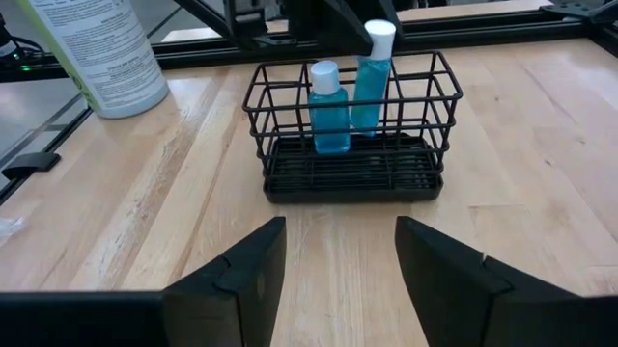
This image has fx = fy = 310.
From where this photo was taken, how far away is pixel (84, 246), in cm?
Roughly 27.1 centimetres.
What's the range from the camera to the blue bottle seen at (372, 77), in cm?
It's 22.9 centimetres away.
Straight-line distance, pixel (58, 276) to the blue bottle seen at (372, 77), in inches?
Close to 11.7 inches.
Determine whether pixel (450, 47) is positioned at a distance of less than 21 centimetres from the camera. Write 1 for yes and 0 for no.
0
